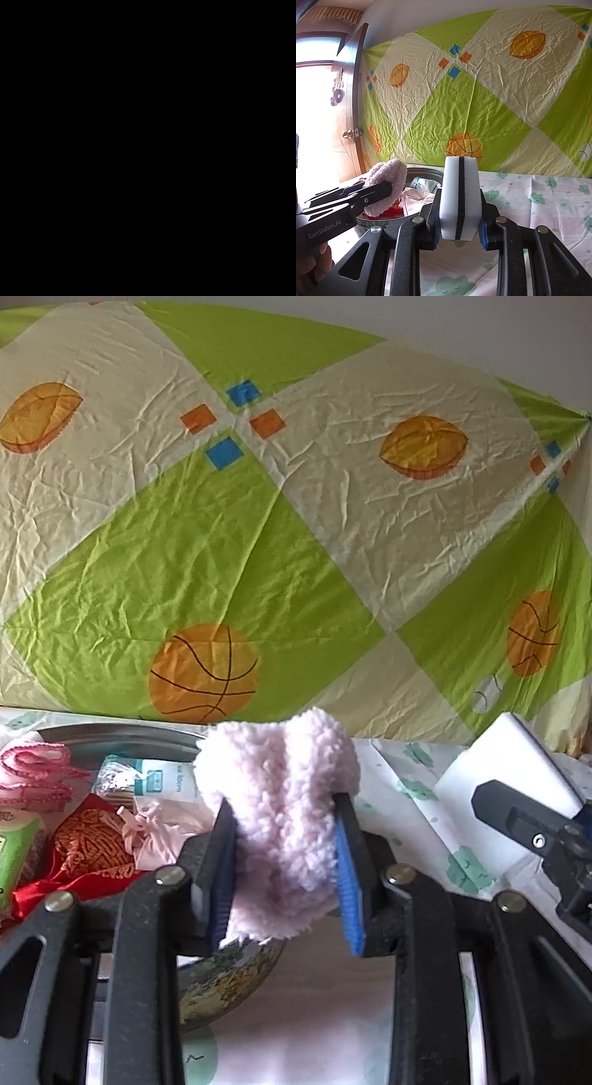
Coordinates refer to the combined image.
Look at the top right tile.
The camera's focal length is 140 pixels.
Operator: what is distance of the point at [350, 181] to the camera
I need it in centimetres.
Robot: 50.6 cm
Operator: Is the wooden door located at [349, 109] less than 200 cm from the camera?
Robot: yes
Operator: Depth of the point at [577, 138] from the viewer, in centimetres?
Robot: 30.1 cm
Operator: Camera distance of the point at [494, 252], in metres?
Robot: 0.159 m
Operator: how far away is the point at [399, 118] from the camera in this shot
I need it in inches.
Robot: 25.1 in
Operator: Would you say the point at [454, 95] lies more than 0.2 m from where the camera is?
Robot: yes
